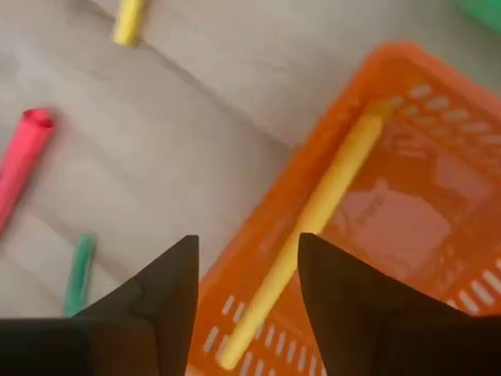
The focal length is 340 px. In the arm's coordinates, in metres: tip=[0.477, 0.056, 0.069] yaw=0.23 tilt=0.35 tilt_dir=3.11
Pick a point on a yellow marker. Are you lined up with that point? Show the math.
Yellow marker: pixel (317, 218)
Where the gripper would land: (262, 229)
Offset right in the picture ≈ 0.018 m
Offset up in the picture ≈ -0.004 m
Picture right, in the arm's axes = (cos(yaw), sin(yaw)) = (cos(0.23), sin(0.23)) = (0.974, 0.228)
Picture up, in the arm's axes = (-sin(yaw), cos(yaw)) = (-0.228, 0.974)
Move = offset right × picture right + offset up × picture up = 0.018 × (0.974, 0.228) + (-0.004) × (-0.228, 0.974) = (0.018, 0.000) m
Target = tip + move = (0.477, 0.056) + (0.018, 0.000) = (0.495, 0.056) m
Distance to move = √(0.018² + 0.000²) = 0.018 m
Lined up (within 0.02 m)? 0.018 < 0.02, so yes
